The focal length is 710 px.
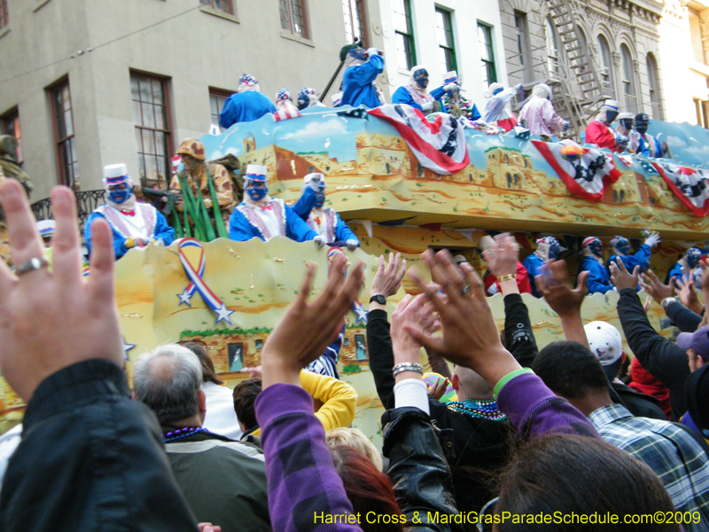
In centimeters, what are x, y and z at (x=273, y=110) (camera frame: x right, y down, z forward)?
(-143, -274, 1246)

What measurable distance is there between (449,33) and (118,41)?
33.9 feet

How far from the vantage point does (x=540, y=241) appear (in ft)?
47.6

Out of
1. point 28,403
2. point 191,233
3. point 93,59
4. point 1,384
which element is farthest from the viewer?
point 93,59

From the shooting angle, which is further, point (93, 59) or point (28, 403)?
point (93, 59)

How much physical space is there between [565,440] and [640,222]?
54.3 ft

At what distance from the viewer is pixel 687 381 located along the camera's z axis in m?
2.77

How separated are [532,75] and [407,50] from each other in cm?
537

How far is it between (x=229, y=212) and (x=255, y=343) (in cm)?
306

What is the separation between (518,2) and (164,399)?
22.4 metres

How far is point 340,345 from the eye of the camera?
7.22 metres

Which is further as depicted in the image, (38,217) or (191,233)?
(38,217)

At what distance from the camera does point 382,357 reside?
9.92 feet

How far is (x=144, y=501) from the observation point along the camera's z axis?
38.9 inches

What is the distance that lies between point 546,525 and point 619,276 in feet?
10.5

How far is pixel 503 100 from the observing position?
49.4ft

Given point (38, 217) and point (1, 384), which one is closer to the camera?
point (1, 384)

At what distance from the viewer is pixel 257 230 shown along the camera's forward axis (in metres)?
8.71

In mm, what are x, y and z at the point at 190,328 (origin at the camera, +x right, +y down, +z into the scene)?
(-1491, 570, 6461)

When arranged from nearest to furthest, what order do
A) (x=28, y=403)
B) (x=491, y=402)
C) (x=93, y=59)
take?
(x=28, y=403)
(x=491, y=402)
(x=93, y=59)

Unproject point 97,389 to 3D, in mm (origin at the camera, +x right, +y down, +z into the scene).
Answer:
(-381, 183, 1048)

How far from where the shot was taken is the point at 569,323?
3344mm

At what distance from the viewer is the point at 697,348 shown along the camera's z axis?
3.27 metres
